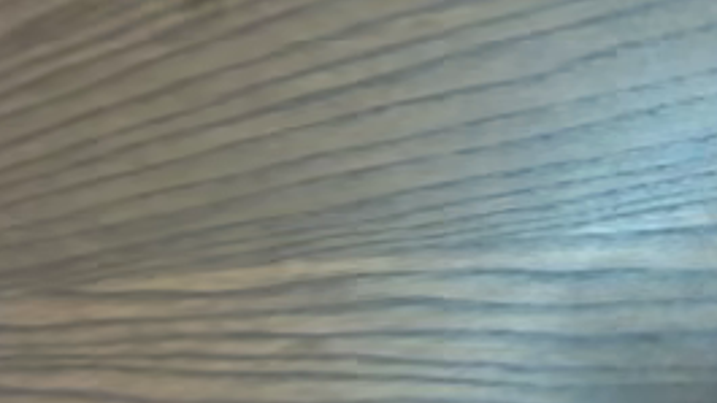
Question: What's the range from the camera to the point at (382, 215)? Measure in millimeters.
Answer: 275mm.

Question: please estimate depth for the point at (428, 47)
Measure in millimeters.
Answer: 272mm.

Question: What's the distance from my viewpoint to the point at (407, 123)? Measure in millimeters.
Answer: 273mm.

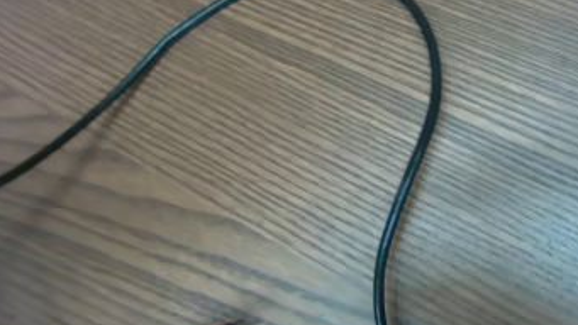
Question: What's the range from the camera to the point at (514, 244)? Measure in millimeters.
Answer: 234mm.

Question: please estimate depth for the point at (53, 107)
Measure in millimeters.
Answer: 333mm.

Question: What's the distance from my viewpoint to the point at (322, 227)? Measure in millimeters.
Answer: 266mm.

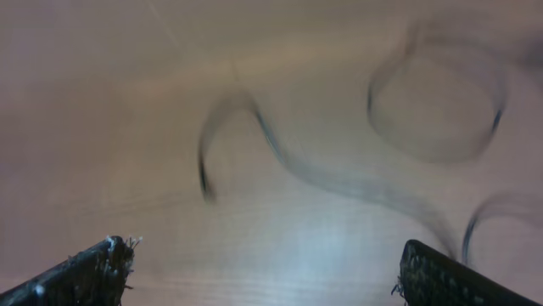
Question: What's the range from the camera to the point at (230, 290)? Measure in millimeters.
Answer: 315mm.

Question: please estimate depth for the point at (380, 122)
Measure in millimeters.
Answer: 350mm.

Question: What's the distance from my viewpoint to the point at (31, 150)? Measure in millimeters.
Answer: 493mm.

